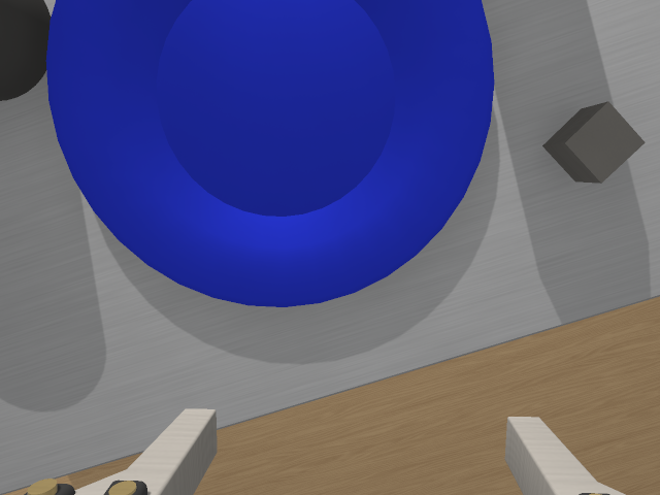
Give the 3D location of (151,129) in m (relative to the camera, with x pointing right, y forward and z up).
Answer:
(-0.097, 0.252, 0.064)

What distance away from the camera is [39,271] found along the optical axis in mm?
277

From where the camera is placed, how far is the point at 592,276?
25.6 cm

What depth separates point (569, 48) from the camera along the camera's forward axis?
0.775 feet

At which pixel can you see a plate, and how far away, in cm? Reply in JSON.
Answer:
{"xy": [271, 134], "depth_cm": 25.0}

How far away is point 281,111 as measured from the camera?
248 mm

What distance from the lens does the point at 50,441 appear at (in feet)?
0.97

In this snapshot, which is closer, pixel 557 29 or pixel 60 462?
pixel 557 29

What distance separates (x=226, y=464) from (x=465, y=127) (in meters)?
1.15

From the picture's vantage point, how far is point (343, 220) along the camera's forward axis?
252 mm

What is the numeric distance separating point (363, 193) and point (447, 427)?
100.5 centimetres

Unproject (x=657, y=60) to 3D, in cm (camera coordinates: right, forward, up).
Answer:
(17.6, 23.4, 10.1)

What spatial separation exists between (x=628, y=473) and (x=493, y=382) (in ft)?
1.39

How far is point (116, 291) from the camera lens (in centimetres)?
27.6

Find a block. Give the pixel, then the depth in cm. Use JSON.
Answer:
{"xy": [593, 143], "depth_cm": 21.7}

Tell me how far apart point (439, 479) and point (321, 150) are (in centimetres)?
111.3

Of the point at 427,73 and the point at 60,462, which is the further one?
the point at 60,462

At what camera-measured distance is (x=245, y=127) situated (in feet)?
0.82
